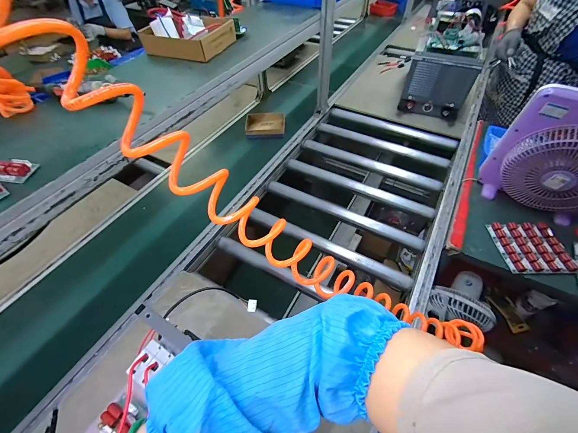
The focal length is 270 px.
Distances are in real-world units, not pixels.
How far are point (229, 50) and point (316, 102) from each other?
1.695 feet

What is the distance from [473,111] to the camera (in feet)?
4.097

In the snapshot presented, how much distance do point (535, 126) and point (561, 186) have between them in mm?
178

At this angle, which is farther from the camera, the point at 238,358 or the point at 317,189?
the point at 317,189

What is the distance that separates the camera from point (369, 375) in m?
0.213

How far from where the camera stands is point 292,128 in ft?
3.813

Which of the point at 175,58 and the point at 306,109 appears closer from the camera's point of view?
the point at 175,58

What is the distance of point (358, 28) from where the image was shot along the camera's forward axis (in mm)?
1912

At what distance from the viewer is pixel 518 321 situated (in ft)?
3.242

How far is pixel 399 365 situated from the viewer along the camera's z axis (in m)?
0.199

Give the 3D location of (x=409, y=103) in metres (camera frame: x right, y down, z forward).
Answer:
(0.543, -0.506, 1.202)

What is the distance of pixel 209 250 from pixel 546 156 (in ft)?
3.183

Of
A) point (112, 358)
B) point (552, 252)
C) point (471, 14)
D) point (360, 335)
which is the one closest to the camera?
point (360, 335)

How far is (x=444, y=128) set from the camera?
3.838ft

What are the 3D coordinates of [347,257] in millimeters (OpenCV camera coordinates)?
(177, 126, 813)

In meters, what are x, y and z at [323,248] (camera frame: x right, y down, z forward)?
(0.109, 0.101, 0.840)

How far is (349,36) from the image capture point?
1.822 meters

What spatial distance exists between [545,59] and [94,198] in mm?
1662

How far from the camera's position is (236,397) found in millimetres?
226

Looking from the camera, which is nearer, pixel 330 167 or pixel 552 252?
pixel 552 252

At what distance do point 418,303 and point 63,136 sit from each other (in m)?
0.894

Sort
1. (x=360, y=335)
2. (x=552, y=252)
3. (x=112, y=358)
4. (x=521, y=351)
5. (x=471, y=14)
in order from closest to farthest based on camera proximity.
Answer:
(x=360, y=335) < (x=112, y=358) < (x=552, y=252) < (x=521, y=351) < (x=471, y=14)

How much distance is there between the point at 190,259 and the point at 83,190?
1.202 ft
